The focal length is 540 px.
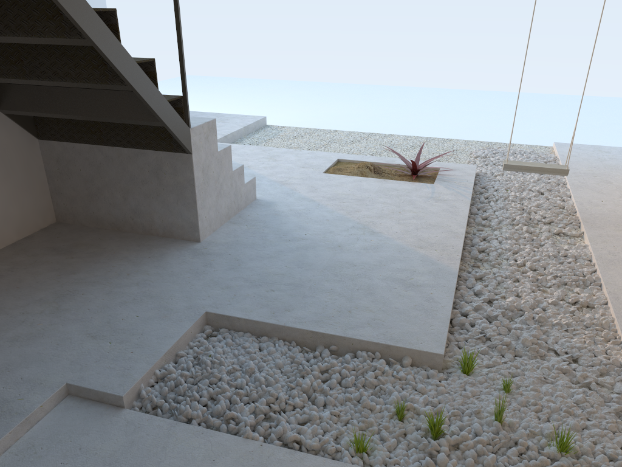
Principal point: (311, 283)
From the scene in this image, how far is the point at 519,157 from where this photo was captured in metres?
5.85

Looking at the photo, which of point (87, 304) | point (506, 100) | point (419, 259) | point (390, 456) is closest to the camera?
point (390, 456)

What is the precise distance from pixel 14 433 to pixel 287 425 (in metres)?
1.01

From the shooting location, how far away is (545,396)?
90.4 inches

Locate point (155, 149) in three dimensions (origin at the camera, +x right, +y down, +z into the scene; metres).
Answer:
(-0.95, -0.83, 3.30)

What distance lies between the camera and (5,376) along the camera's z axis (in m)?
2.25

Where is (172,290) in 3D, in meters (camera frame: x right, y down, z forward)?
(-0.75, 0.04, 2.93)

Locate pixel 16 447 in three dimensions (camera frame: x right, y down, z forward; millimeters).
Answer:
(-1085, 601, 1973)

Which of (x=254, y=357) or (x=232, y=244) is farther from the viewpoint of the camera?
(x=232, y=244)

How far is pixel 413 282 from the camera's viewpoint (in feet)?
9.98

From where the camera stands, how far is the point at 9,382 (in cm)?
221

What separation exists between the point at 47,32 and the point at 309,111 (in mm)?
10027

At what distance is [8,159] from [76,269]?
0.88 metres

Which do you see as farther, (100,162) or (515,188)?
(515,188)

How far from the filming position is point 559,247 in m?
3.71

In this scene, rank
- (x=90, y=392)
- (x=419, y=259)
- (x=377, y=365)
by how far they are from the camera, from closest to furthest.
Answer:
(x=90, y=392) < (x=377, y=365) < (x=419, y=259)

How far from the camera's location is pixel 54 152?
11.7ft

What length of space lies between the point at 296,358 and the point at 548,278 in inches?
69.1

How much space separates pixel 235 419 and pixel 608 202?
3.86 metres

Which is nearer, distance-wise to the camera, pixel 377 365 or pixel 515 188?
pixel 377 365

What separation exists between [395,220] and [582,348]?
5.50 feet

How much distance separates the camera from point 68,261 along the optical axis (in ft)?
10.6

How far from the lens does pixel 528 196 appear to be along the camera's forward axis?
4682mm
